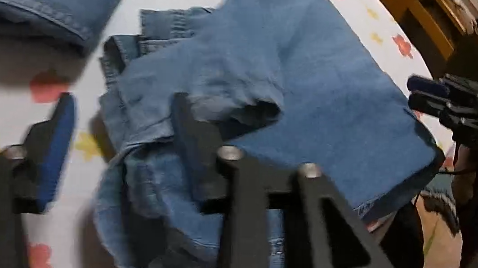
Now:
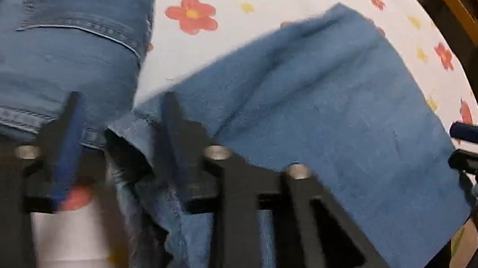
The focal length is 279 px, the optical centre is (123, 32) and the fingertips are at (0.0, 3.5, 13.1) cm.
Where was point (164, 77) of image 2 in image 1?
[136, 13]
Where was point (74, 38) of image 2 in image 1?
out of view
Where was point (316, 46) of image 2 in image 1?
[264, 7]
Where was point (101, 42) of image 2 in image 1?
out of view
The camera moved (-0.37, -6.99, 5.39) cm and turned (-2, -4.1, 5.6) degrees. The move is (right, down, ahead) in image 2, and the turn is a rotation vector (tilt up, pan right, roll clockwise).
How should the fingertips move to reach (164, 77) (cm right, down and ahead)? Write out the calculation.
Same point in image 1: (136, 13)
Lens distortion: small
Corrected for the turn = (136, 13) rotated by (2, 4.1, -5.6) degrees = (154, 1)
Disparity in y = 1 - 77 = -76 px
Pixels from centre = 1 - 32 = -31 px
Depth = (focal length * move down - pixels from centre * move ahead) / disparity = (279 * (-6.99) - (-31) * 5.39) / (-76) = (-1950.21 - (-167.09)) / (-76) = -1783.12 / (-76) = 23.5 cm
Right of the camera = (x - centre x) * depth / focal length = (164 - 123) * 23.5 / 279 = 3.5 cm
Down from the camera = (y - centre y) * depth / focal length = (77 - 32) * 23.5 / 279 = 3.8 cm
From the fingertips = (right, down, depth) - fingertips = (3.5, 3.8, 23.5) - (0.0, 3.5, 13.1) = (3.5, 0.3, 10.4) cm
Would the fingertips close on that exact spot? no
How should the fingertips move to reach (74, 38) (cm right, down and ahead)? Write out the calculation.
Same point in image 1: out of view, so can't triangulate
Depth by eye: about 17.9 cm
Right of the camera = (x - centre x) * depth / focal length = (74 - 123) * 17.9 / 279 = -3.1 cm
Down from the camera = (y - centre y) * depth / focal length = (38 - 32) * 17.9 / 279 = 0.4 cm
From the fingertips = (right, down, depth) - fingertips = (-3.1, 0.4, 17.9) - (0.0, 3.5, 13.1) = (-3.1, -3.1, 4.8) cm
Would the fingertips close on that exact spot? no
